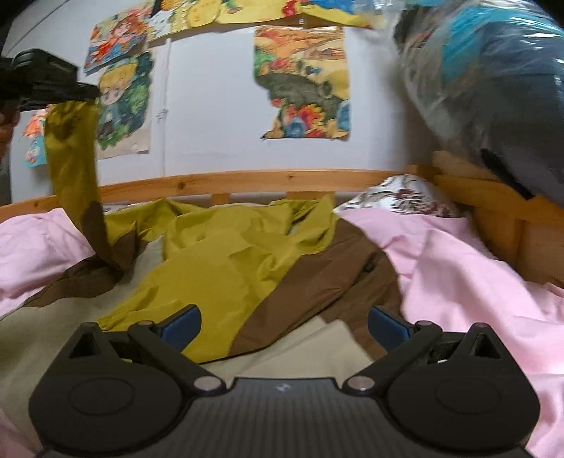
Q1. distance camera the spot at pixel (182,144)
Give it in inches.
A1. 25.3 inches.

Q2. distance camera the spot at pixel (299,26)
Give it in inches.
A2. 21.1 inches.

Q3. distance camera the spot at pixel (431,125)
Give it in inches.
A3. 16.3 inches.

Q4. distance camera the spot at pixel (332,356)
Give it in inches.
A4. 7.4 inches.

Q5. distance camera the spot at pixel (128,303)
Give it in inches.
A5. 11.3 inches.

